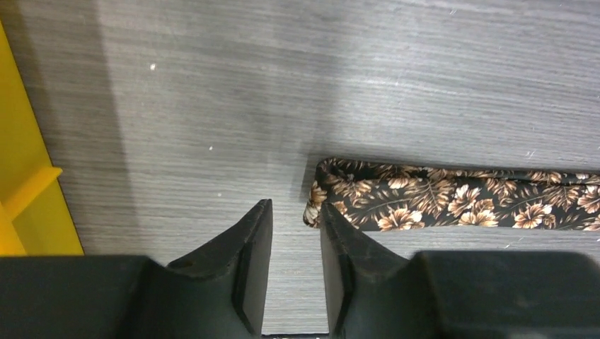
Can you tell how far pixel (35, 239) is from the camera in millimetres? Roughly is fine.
129 mm
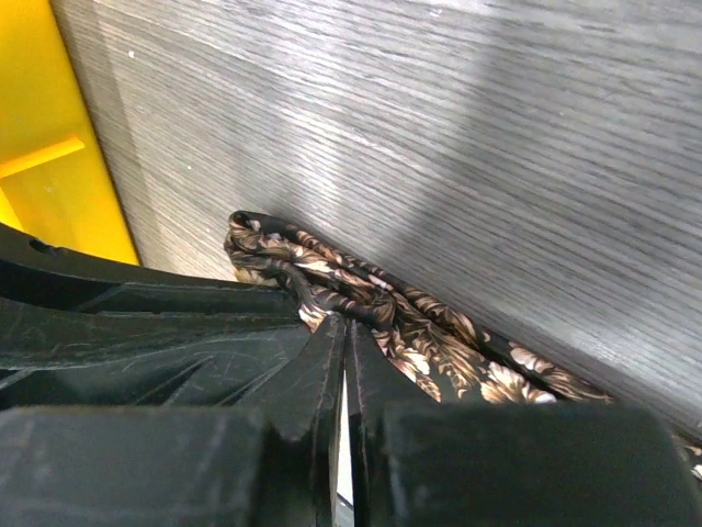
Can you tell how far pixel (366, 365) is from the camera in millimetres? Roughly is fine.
101 mm
